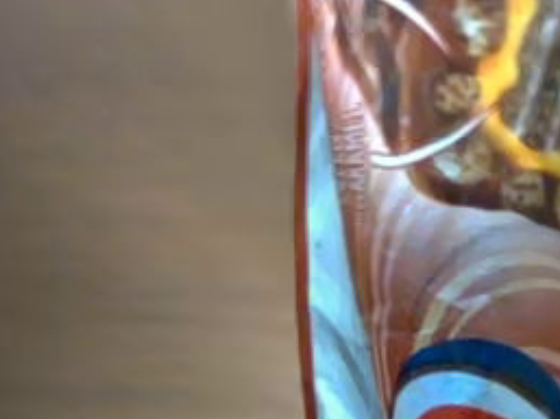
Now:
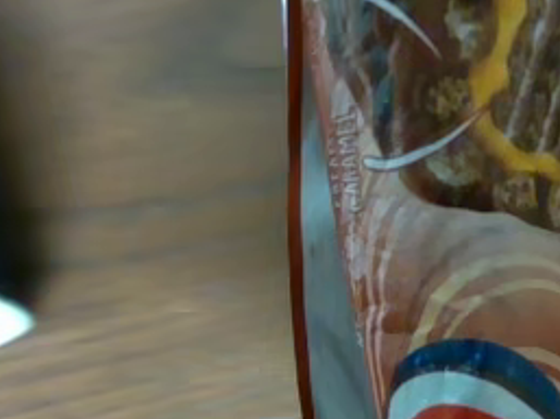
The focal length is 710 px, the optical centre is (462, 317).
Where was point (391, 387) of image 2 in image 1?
on the gripper
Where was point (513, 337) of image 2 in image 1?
moved
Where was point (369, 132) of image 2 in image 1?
moved
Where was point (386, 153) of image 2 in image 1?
moved
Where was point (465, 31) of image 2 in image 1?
moved
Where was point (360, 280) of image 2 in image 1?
moved
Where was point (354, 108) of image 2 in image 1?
moved
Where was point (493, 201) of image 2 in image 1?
moved
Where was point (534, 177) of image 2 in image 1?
moved
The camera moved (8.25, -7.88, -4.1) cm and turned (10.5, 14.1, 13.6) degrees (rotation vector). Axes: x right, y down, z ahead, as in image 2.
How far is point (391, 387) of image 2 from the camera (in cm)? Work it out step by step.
Match in image 1: it moves with the camera, so can't triangulate
Depth ≈ 7.0 cm
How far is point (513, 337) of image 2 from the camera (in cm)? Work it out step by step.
Match in image 1: it moved, so can't triangulate
Depth ≈ 6.7 cm
